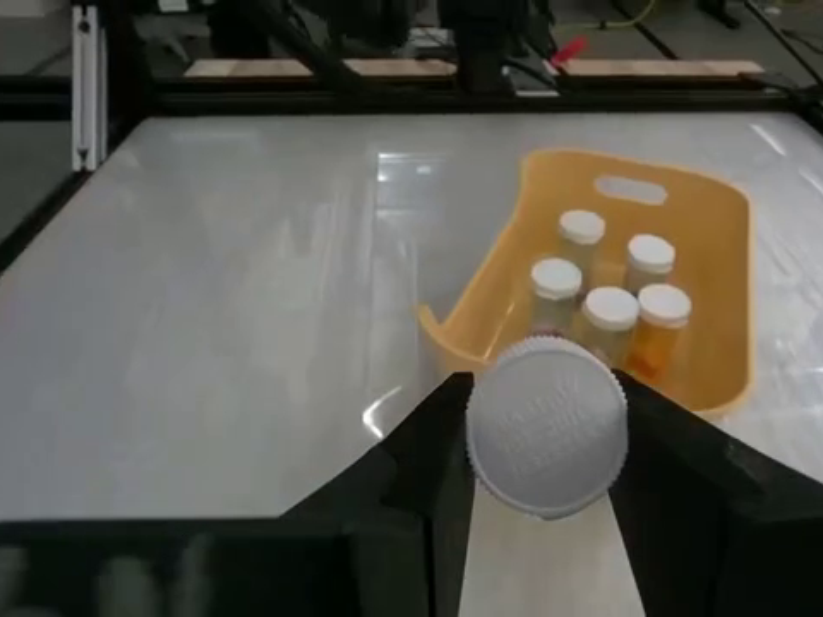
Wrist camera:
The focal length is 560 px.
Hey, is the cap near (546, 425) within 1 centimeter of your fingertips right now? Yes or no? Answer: no
